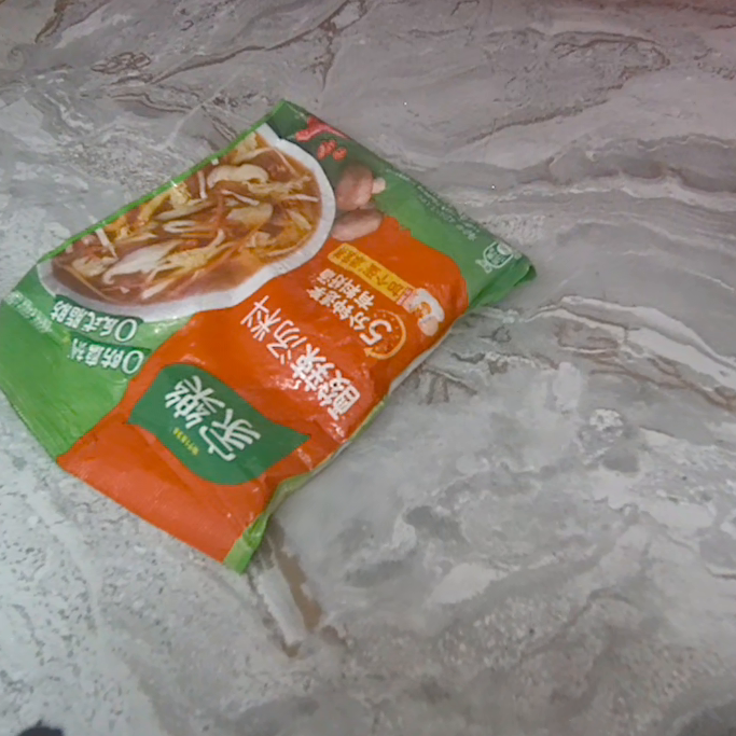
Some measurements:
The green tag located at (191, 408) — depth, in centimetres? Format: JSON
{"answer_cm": 19.8}
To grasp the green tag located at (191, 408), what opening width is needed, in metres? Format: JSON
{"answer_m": 0.023}
